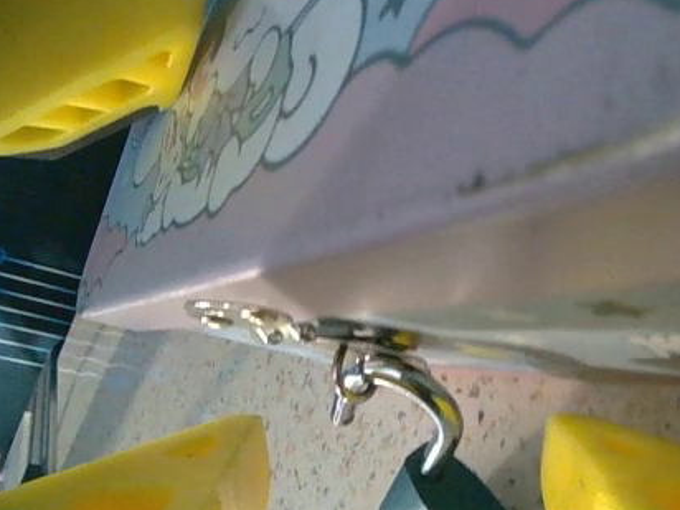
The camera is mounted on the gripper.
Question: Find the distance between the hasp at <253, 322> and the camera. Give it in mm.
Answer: 93

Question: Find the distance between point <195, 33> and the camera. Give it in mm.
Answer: 110

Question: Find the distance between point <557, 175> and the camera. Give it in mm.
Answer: 36

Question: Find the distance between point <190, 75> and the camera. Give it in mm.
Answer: 129

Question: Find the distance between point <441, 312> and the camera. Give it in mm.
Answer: 70

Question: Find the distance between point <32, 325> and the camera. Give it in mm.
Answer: 766

